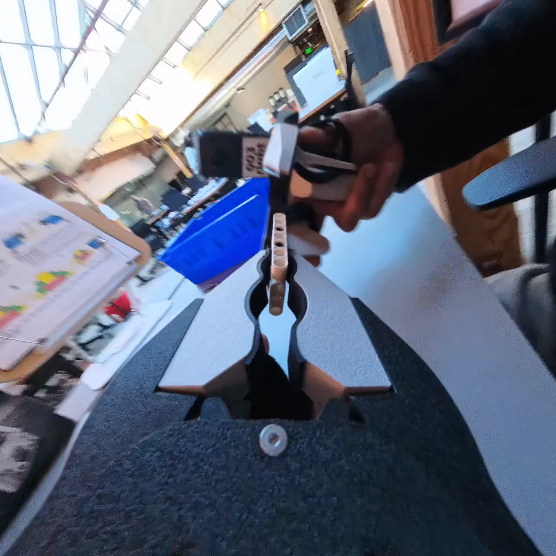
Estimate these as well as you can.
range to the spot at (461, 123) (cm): 21.5
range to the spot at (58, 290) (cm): 42.9
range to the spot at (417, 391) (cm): 6.3
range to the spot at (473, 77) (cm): 20.4
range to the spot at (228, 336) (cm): 7.9
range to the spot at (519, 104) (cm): 21.2
